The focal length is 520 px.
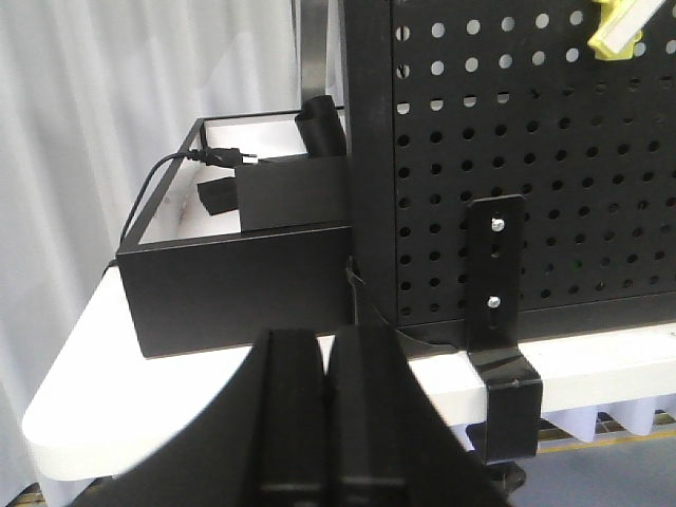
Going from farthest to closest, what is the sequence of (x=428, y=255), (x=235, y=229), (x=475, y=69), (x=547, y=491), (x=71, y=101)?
1. (x=547, y=491)
2. (x=71, y=101)
3. (x=235, y=229)
4. (x=428, y=255)
5. (x=475, y=69)

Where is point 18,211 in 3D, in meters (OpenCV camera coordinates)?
(-0.570, -0.033, 0.977)

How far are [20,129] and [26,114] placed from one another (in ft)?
0.092

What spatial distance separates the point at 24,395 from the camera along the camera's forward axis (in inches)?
44.06

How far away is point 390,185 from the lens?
258 millimetres

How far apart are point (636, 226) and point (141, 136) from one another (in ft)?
2.854

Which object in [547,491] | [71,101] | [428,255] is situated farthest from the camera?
[547,491]

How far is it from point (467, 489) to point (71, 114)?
3.407ft

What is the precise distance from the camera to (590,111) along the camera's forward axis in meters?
0.255

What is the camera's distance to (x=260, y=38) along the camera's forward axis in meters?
0.921

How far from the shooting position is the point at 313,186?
311 mm

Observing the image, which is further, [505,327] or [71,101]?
[71,101]

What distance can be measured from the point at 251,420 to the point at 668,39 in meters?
0.269

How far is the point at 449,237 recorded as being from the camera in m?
0.273

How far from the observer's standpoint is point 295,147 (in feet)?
2.086

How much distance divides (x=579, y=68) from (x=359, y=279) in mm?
147

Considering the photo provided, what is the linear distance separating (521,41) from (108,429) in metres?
0.280

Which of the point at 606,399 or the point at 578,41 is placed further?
the point at 606,399

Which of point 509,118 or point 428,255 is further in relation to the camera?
point 428,255

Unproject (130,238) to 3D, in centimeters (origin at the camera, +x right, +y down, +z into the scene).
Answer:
(-11.6, 0.5, 31.2)

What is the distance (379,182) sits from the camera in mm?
257

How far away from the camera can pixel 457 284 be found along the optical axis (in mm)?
285

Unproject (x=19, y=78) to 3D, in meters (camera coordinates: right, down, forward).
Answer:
(-0.512, -0.253, 0.880)
